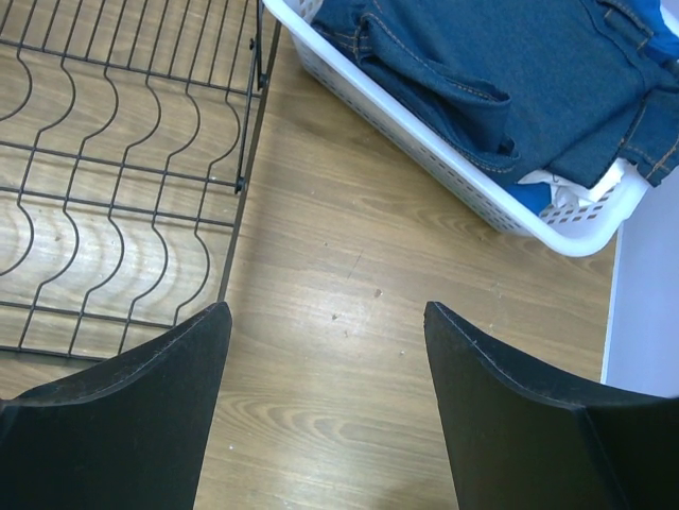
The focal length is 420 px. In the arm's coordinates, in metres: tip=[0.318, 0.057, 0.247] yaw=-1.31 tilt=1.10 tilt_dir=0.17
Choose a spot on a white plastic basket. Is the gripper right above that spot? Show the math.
White plastic basket: at (574, 231)
Going straight down, the gripper lands at: (293, 336)
Gap right in the picture ≈ 0.225 m
Gap up in the picture ≈ 0.080 m
Picture right, in the arm's axes = (cos(yaw), sin(yaw)) = (cos(-1.31), sin(-1.31)) = (0.258, -0.966)
Picture up, in the arm's axes = (-sin(yaw), cos(yaw)) = (0.966, 0.258)
Move = gap right × picture right + gap up × picture up = 0.225 × (0.258, -0.966) + 0.080 × (0.966, 0.258) = (0.135, -0.197) m
Target = tip + move = (0.318, 0.057) + (0.135, -0.197) = (0.453, -0.140) m
Length of the move = √(0.135² + (-0.197)²) = 0.239 m
Lined up (within 0.02 m)? 0.239 ≥ 0.02, so no
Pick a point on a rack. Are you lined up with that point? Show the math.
Rack: at (133, 101)
Going straight down, the gripper lands at: (293, 336)
Gap right in the picture ≈ -0.152 m
Gap up in the picture ≈ 0.215 m
Picture right, in the arm's axes = (cos(yaw), sin(yaw)) = (cos(-1.31), sin(-1.31)) = (0.258, -0.966)
Picture up, in the arm's axes = (-sin(yaw), cos(yaw)) = (0.966, 0.258)
Move = gap right × picture right + gap up × picture up = -0.152 × (0.258, -0.966) + 0.215 × (0.966, 0.258) = (0.168, 0.202) m
Target = tip + move = (0.318, 0.057) + (0.168, 0.202) = (0.486, 0.259) m
Length of the move = √(0.168² + 0.202²) = 0.263 m
Lined up (within 0.02 m)? 0.263 ≥ 0.02, so no
